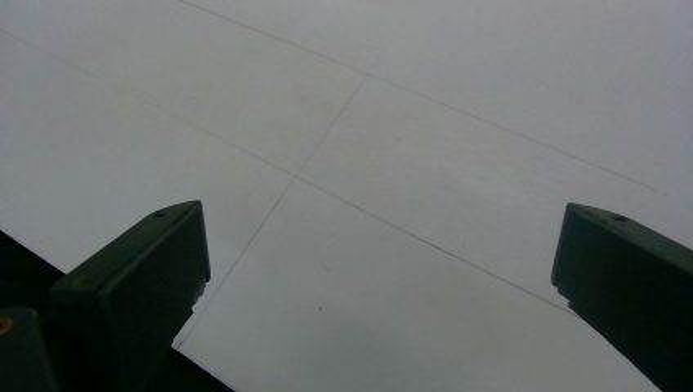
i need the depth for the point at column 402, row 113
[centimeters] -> 23.1 cm
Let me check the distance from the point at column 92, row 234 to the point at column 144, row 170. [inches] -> 1.8 in
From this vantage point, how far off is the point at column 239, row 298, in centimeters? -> 18.2 cm
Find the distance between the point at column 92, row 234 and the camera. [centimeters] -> 19.8 cm
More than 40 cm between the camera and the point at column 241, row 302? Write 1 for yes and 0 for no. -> 0
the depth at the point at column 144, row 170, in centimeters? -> 21.6 cm
